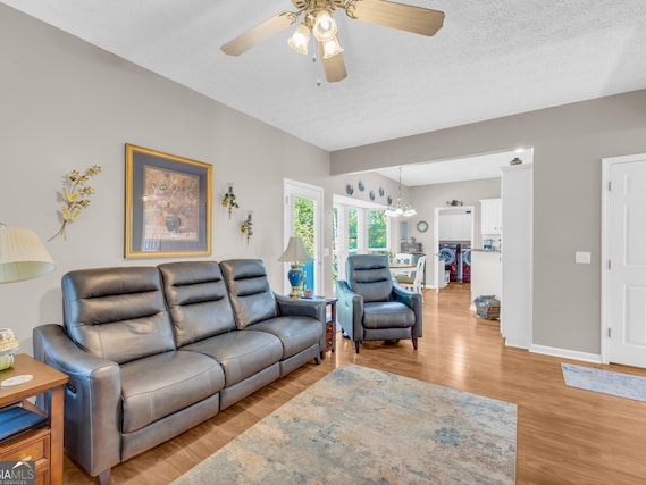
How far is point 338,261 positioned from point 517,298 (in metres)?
3.23

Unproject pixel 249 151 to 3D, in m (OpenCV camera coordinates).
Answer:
(-0.85, -1.05, 3.58)

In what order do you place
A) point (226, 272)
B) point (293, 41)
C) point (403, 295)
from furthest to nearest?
point (403, 295) > point (226, 272) > point (293, 41)

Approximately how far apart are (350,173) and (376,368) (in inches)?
119

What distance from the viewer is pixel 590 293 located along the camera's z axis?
3.13 metres

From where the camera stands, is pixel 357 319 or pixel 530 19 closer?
pixel 530 19

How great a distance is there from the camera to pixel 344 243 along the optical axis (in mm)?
6285

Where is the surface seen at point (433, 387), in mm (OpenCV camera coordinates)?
(929, 1225, 2591)

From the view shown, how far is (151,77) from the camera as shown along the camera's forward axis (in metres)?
2.65

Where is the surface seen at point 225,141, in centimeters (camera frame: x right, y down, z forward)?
(-104, -108, 330)

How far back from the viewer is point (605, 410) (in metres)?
2.24

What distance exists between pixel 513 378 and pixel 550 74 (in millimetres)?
2700

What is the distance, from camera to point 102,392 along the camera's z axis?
4.93ft

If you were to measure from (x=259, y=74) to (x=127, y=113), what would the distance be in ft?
3.67

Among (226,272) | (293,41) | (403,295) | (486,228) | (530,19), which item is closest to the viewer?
(293,41)

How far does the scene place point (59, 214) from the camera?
2.15m

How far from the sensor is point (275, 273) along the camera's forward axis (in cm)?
394

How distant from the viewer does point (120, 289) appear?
217 cm

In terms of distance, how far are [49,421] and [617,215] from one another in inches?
180

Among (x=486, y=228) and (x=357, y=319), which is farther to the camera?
(x=486, y=228)

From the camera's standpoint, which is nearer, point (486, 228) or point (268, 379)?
point (268, 379)

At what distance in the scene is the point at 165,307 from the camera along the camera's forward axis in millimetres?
2373

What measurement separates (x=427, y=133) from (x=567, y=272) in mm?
2286
